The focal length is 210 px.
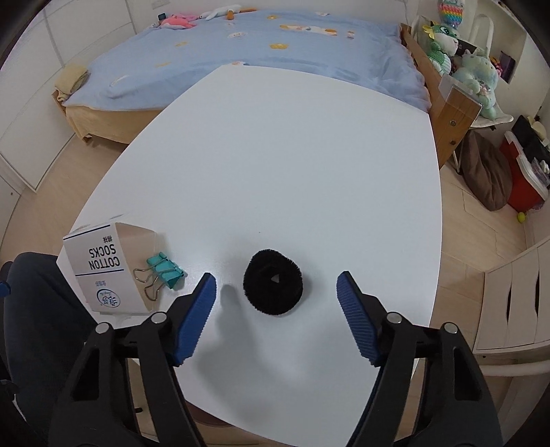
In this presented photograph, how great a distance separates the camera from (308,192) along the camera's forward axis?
160 millimetres

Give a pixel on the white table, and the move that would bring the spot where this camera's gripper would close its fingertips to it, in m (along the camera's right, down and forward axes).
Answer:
(275, 154), offset (-0.001, -0.096, 0.049)

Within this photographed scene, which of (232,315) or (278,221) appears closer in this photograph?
(232,315)

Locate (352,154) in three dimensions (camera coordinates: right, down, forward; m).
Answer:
(0.070, -0.062, 0.176)

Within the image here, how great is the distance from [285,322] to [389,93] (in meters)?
0.38

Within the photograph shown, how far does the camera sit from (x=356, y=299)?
0.09m

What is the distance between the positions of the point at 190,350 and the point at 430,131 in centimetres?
31.5

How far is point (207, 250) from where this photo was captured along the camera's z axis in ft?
0.47

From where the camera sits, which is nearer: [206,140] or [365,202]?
[365,202]

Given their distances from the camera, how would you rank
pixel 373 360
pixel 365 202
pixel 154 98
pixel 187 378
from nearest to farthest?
pixel 373 360 → pixel 187 378 → pixel 365 202 → pixel 154 98

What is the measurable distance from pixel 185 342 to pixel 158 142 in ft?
0.69

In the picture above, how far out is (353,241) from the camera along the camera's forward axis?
0.14m

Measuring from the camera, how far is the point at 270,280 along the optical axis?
0.360ft

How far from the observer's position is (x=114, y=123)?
60.4cm

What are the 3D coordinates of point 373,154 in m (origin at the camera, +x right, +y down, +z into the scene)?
(0.092, -0.064, 0.177)

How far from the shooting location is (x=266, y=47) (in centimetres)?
50.9

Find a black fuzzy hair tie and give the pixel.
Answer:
(273, 280)

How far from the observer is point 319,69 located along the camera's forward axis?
32.1cm

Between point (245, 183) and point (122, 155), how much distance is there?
0.17 m

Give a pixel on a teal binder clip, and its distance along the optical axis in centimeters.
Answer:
(161, 271), 12.4 centimeters
